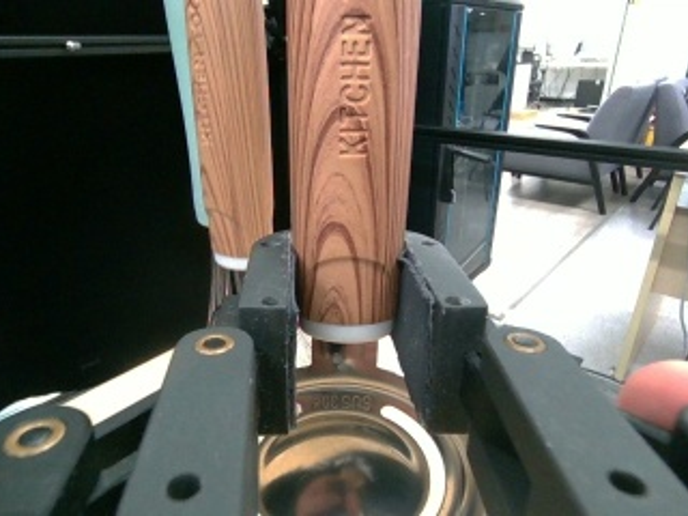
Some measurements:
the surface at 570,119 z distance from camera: 3.10 meters
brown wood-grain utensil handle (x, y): 351,162
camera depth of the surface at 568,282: 2.07 meters
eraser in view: No
